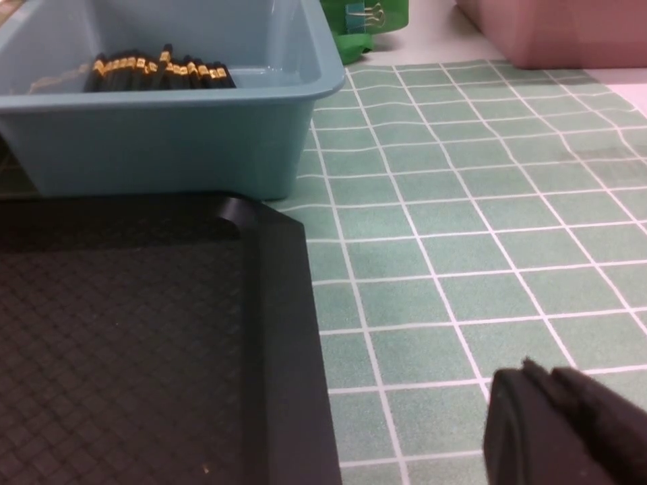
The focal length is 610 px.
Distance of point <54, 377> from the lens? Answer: Around 0.29 m
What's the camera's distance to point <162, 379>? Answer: Around 0.29 m
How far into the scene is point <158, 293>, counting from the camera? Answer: Around 0.35 m
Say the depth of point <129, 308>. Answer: Around 0.34 m
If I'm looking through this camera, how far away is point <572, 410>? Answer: Around 0.09 m
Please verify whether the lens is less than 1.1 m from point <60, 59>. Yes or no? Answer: Yes
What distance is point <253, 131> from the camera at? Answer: Around 0.38 m
